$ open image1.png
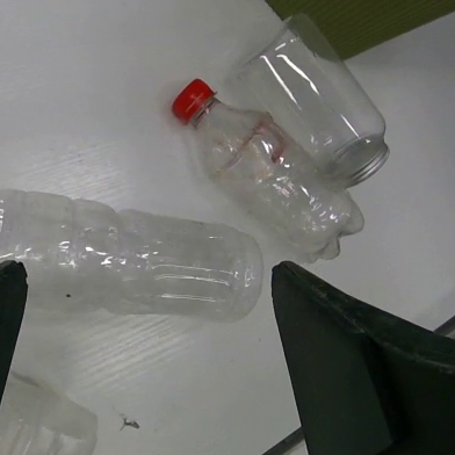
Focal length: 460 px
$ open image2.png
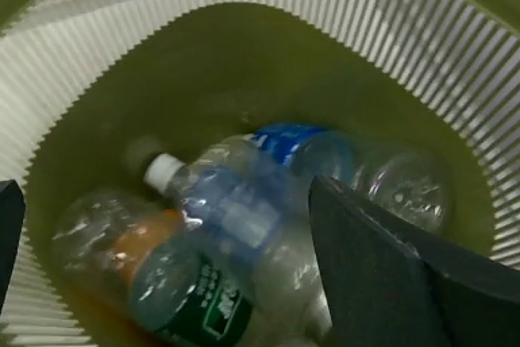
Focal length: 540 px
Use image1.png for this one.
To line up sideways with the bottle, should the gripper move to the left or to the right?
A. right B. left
B
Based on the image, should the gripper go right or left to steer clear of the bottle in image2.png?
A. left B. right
A
